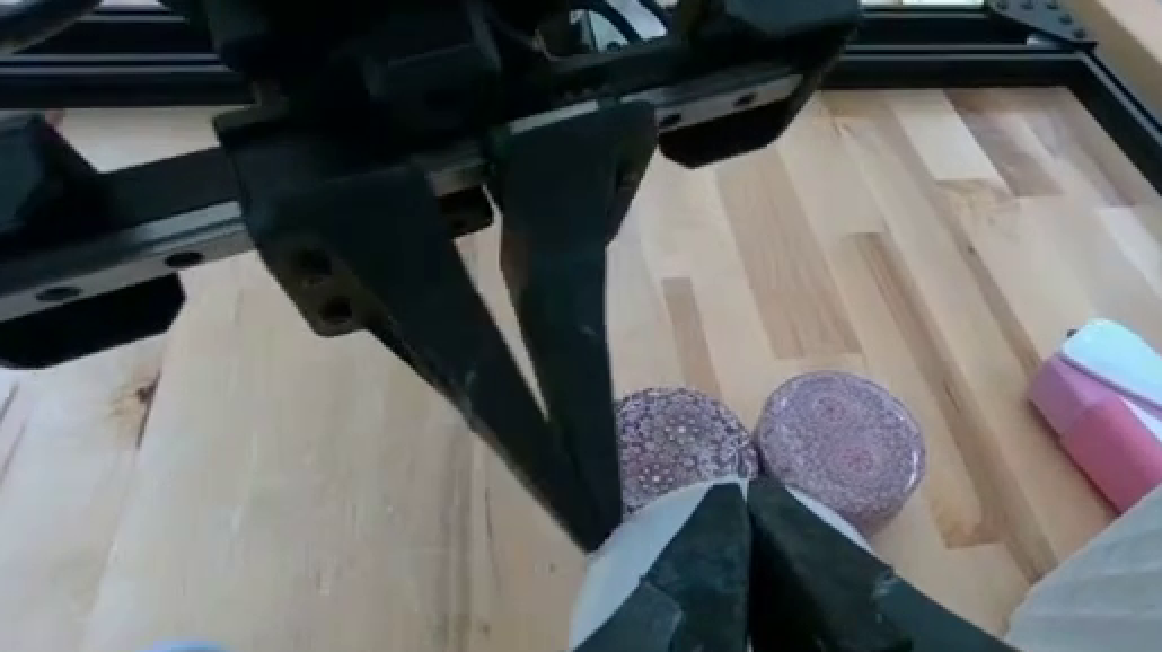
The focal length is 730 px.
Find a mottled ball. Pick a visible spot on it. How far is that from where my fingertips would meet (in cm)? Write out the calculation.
Where the fingertips would meet: pixel (747, 527), depth ~ 10.9 cm
Mottled ball: pixel (840, 438), depth ~ 25.9 cm
Ahead = object depth - fingertip depth = 25.9 - 10.9 = 15.0 cm
Right of the fingertips ~ 4.7 cm
Down from the fingertips ~ -0.6 cm
Distance = sqrt(ahead**2 + right**2 + down**2) = sqrt(15.0**2 + 4.7**2 + (-0.6)**2) = 15.7 cm
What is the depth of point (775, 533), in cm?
8.6
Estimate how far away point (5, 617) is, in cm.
23.4
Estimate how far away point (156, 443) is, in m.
0.276
